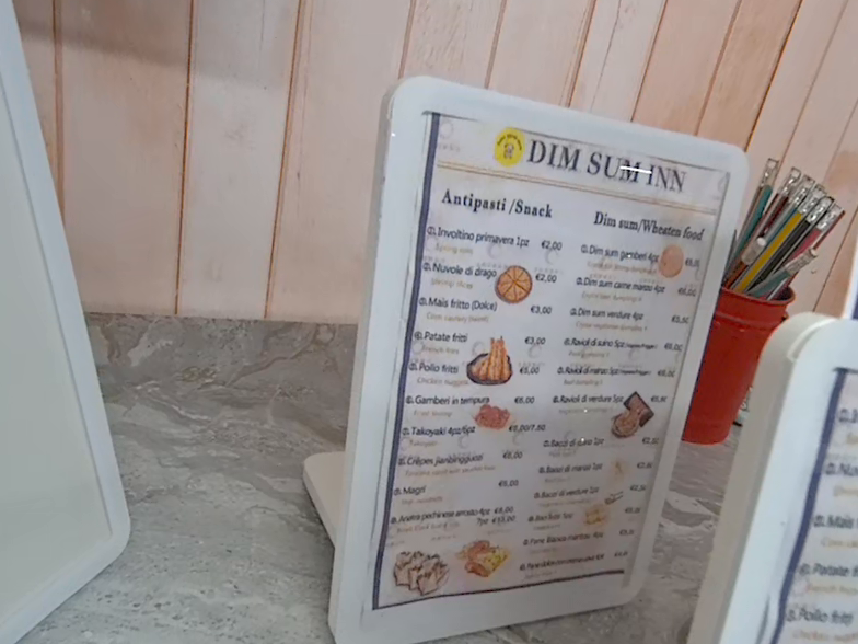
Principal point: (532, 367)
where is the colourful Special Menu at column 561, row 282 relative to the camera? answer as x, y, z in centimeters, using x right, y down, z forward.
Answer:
(1.7, -3.9, 28.4)
